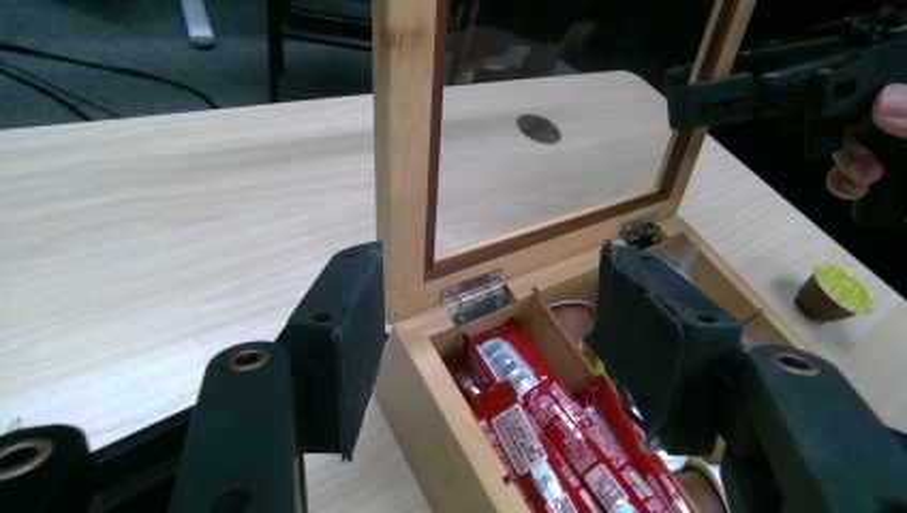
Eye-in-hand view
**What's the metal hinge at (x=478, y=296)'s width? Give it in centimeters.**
1.8 cm

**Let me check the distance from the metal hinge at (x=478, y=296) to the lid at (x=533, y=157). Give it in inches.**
2.9 in

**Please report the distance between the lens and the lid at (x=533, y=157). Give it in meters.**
0.230 m

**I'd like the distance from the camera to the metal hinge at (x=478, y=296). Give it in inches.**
9.2 in

